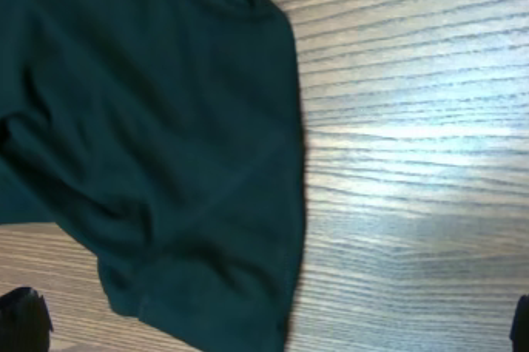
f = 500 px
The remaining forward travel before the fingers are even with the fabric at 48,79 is 29.6 centimetres.
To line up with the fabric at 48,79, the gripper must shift left.
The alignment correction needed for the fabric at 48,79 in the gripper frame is 18.1 centimetres to the left and 5.1 centimetres down.
